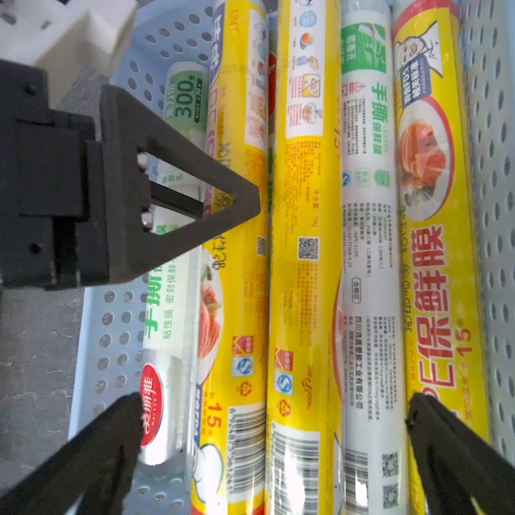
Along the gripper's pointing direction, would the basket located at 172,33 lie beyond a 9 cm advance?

yep

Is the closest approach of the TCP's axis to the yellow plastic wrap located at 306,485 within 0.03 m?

nope

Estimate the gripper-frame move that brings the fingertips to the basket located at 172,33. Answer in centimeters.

left: 8.2, up: 13.0, forward: 21.5

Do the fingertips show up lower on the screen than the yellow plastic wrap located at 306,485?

nope

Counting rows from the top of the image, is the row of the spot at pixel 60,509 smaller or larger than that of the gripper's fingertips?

larger

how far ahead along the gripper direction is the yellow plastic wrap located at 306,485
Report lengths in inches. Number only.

0.4

